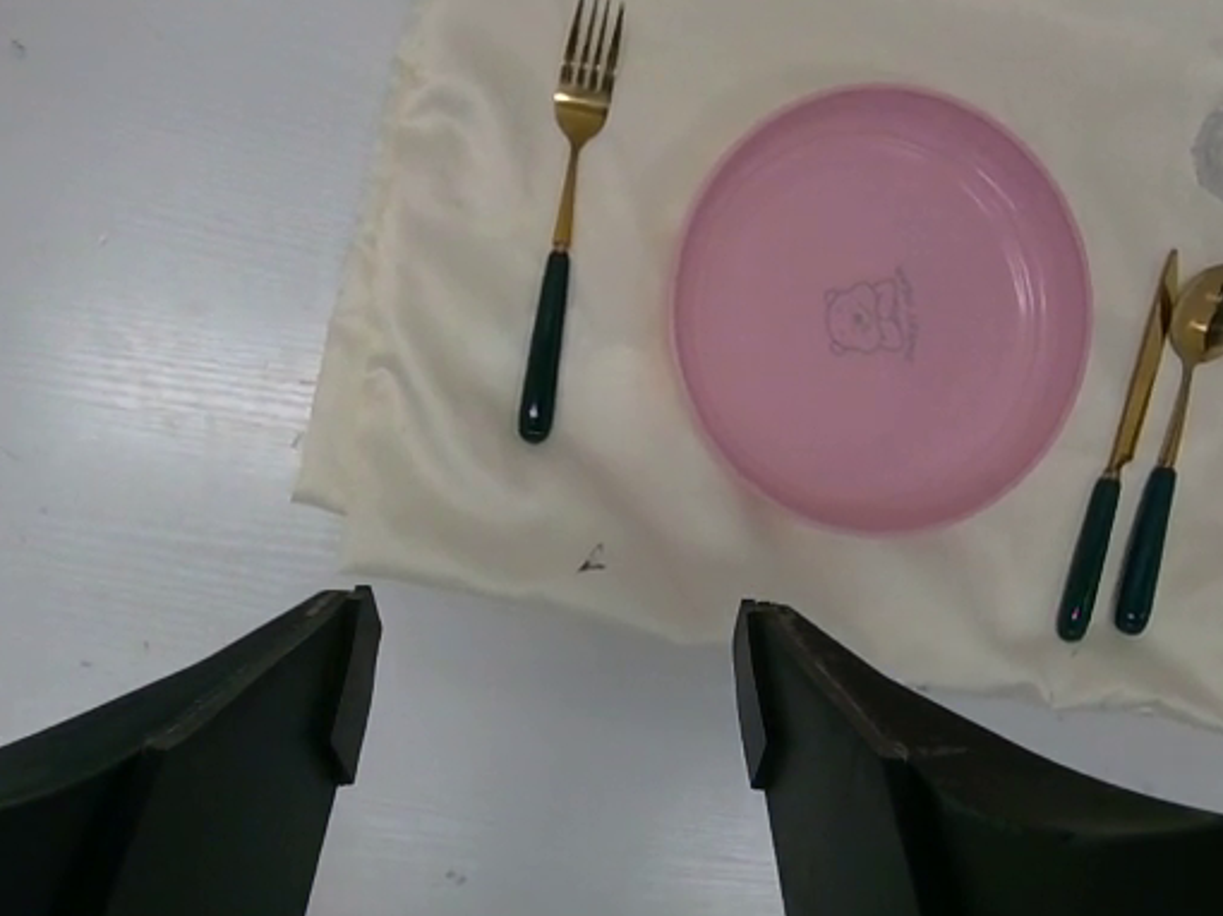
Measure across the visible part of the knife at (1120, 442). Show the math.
Physical size ~ 19.8 cm
Edge pixels: (1067, 641), (1172, 249)
Size in pixels = sqrt((1172 - 1067)**2 + (641 - 249)**2) = 406 px
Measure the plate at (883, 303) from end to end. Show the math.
Physical size ~ 20.1 cm
Edge pixels: (881, 87), (881, 533)
Size in pixels = 533 - 87 = 446 px
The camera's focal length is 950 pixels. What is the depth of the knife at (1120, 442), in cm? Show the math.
Depth = focal length * physical size / size in pixels = 950 * 19.8 / 406 = 46.3 cm
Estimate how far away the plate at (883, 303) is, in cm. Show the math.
Depth = focal length * physical size / size in pixels = 950 * 20.1 / 446 = 42.8 cm
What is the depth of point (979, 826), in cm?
6.3
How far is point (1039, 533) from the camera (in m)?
0.456
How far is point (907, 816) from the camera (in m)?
0.076
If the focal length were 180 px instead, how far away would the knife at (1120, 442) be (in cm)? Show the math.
Depth = focal length * physical size / size in pixels = 180 * 19.8 / 406 = 8.8 cm
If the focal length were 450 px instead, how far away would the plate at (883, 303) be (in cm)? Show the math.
Depth = focal length * physical size / size in pixels = 450 * 20.1 / 446 = 20.3 cm
